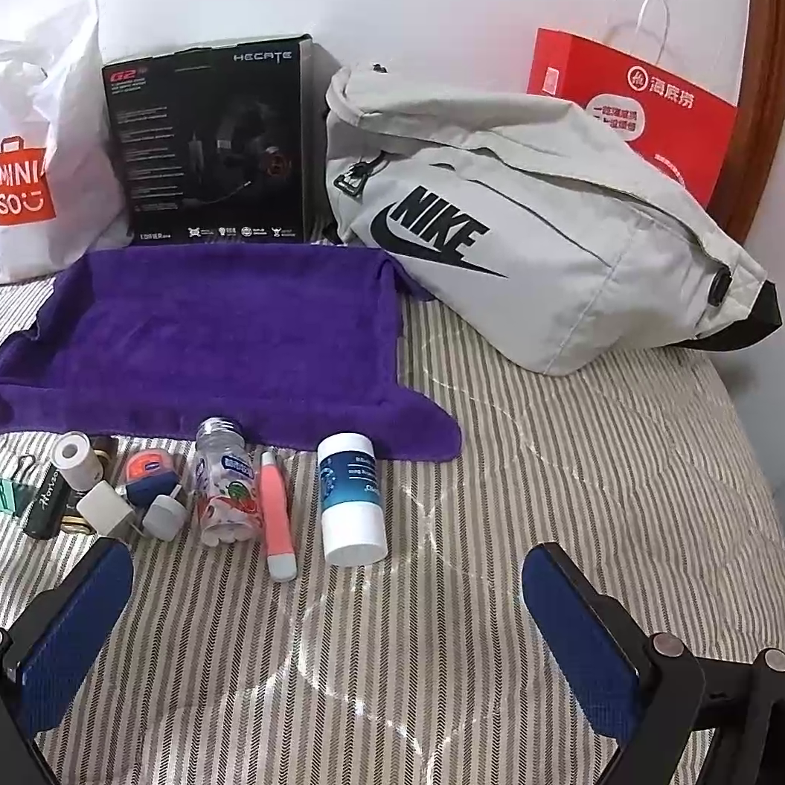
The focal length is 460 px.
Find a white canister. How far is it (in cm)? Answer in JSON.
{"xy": [350, 495], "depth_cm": 25.2}
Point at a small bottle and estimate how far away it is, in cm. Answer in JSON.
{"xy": [226, 491], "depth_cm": 25.4}
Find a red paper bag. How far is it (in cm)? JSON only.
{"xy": [668, 118], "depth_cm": 29.8}
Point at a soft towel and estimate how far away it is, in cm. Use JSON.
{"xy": [155, 340], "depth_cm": 38.1}
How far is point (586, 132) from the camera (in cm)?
27.1
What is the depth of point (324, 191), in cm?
47.8
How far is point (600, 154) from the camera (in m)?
0.262
